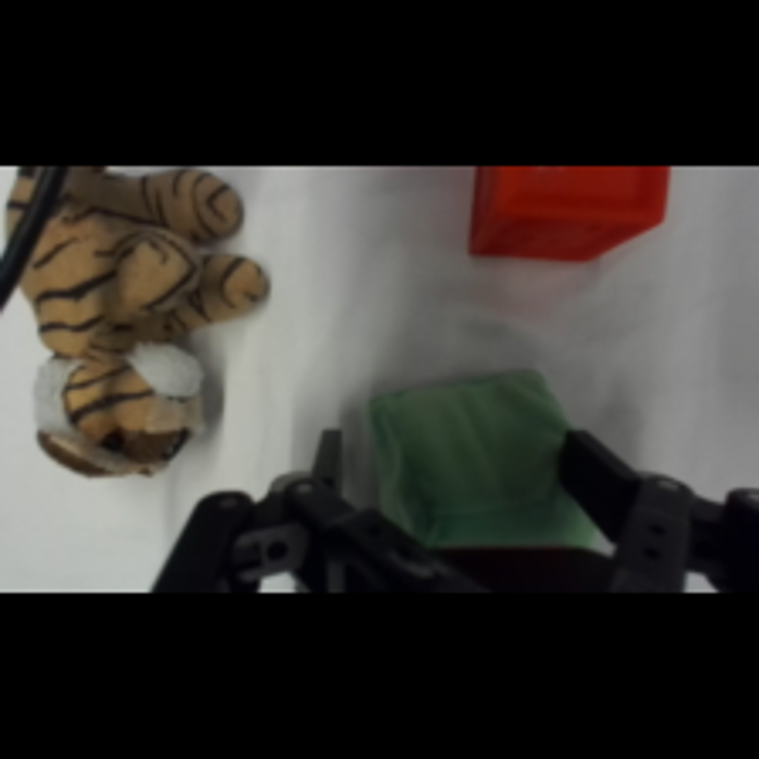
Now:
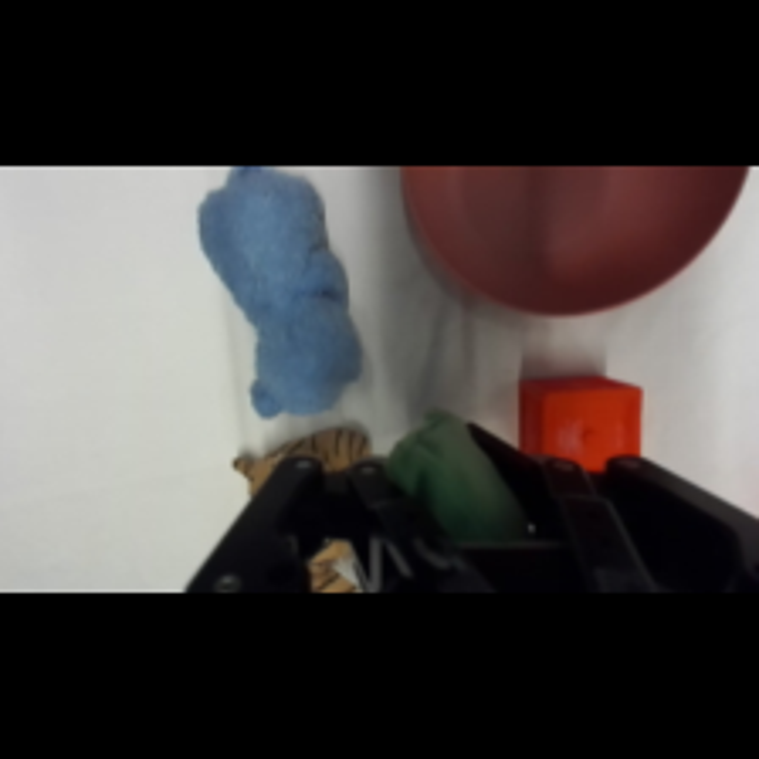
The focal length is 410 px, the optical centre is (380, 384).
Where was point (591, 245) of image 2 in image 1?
out of view
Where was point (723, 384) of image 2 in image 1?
out of view
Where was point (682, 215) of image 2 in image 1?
out of view
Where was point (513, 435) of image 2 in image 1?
[461, 222]
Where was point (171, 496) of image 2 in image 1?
out of view
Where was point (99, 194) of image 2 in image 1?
out of view
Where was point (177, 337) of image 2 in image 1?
out of view
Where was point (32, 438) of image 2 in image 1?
out of view
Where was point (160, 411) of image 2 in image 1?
out of view
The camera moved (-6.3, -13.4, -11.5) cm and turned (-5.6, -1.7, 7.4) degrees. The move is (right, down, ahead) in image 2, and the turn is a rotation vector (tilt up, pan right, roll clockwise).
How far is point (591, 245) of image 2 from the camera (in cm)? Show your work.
Same point in image 1: out of view, so can't triangulate
Depth ≈ 26.4 cm
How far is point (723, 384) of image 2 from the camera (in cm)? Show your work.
Same point in image 1: out of view, so can't triangulate
Depth ≈ 27.8 cm
